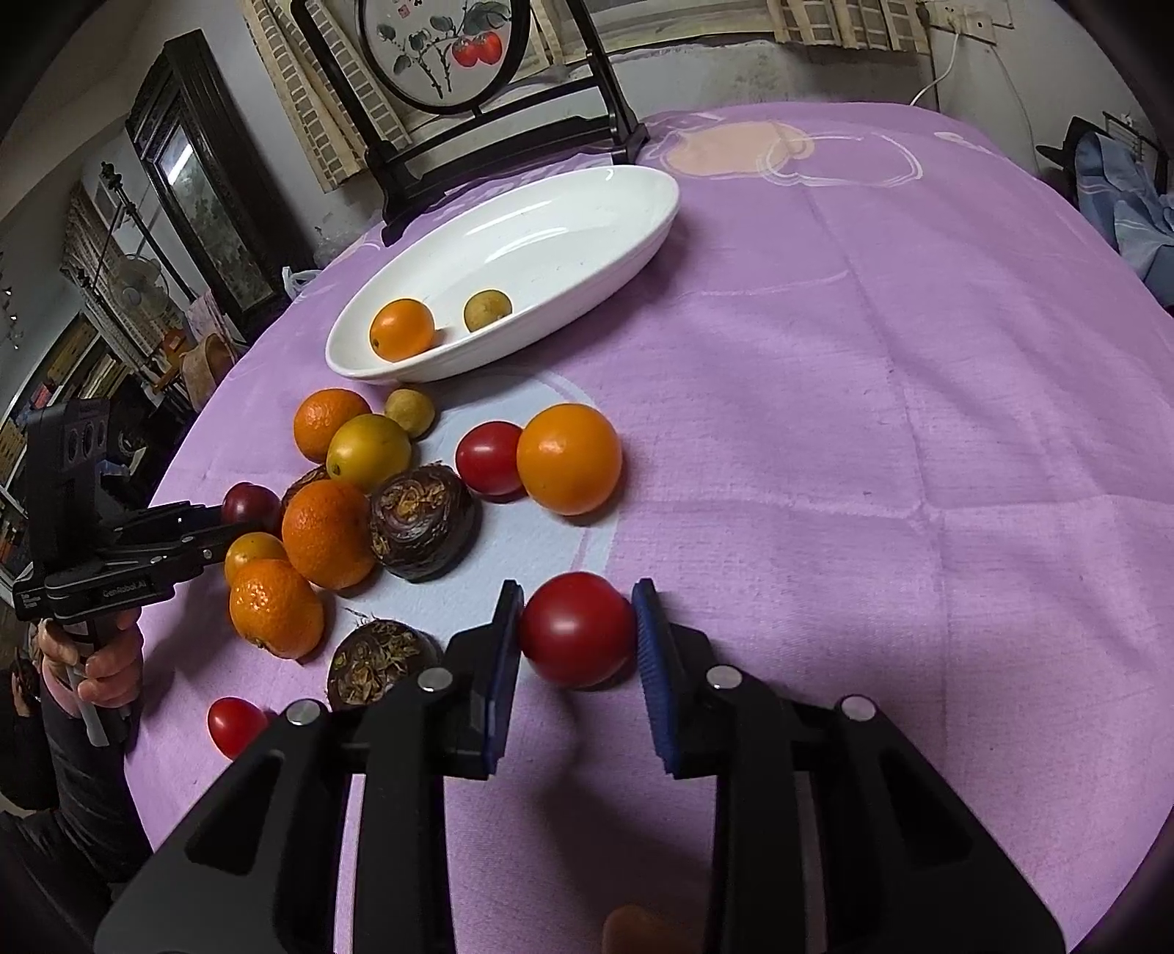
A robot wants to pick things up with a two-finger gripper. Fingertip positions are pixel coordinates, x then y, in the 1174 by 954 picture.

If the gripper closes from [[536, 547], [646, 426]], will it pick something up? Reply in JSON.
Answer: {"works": true}

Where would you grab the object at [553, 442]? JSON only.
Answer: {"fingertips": [[511, 521], [652, 433]]}

